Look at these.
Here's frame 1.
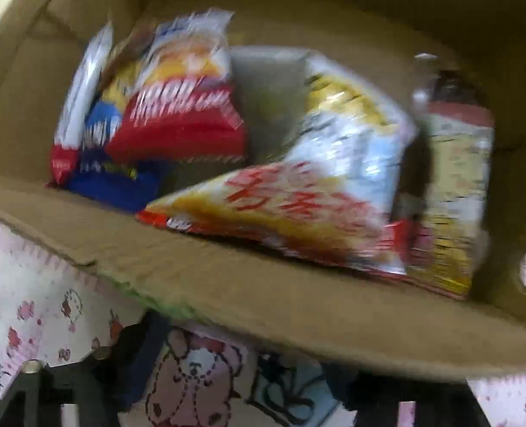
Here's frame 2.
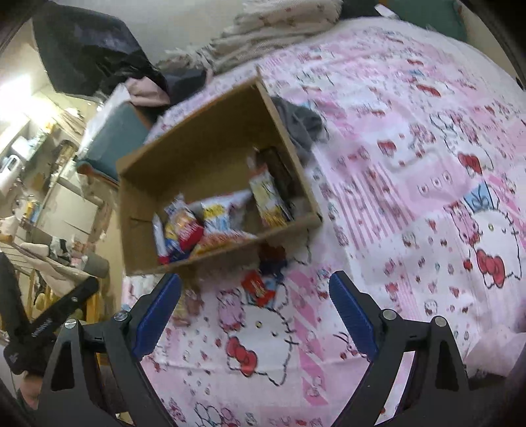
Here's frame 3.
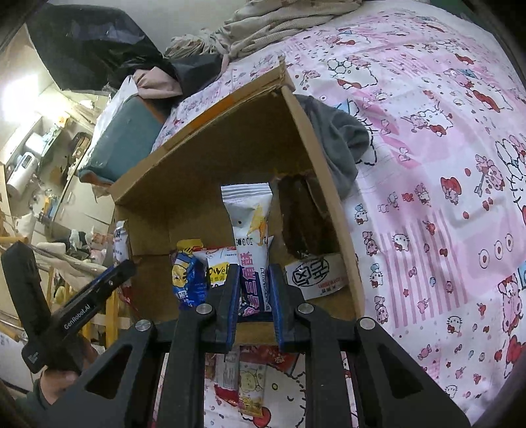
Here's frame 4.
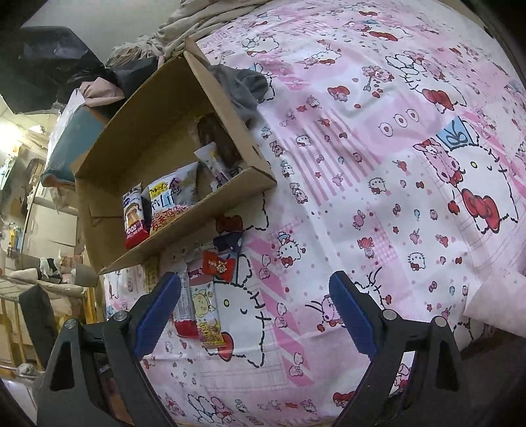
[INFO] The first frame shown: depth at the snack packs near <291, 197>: 86 millimetres.
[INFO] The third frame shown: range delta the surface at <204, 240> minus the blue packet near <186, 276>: 39 millimetres.
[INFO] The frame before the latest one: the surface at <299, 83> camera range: 331 millimetres.
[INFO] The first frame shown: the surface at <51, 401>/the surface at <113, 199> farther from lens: The surface at <113, 199>.
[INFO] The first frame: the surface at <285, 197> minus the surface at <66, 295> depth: -42 millimetres.
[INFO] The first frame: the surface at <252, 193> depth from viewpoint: 87 millimetres.
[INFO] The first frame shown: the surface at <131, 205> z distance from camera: 112 millimetres.
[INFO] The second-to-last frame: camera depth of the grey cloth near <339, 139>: 214 millimetres.
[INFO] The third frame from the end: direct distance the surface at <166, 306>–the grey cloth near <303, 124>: 314 millimetres.
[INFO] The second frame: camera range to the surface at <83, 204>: 1987 millimetres.
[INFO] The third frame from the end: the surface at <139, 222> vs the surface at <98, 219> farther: The surface at <98, 219>.
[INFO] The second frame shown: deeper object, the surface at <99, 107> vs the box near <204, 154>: The surface at <99, 107>.
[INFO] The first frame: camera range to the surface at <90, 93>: 123 millimetres.
